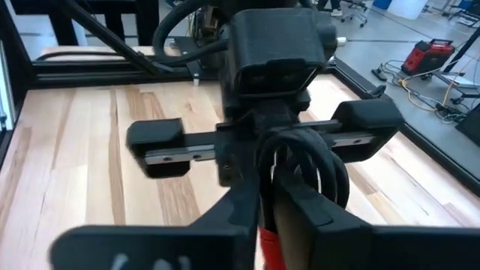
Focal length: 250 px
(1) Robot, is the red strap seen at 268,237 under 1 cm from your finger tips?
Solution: No
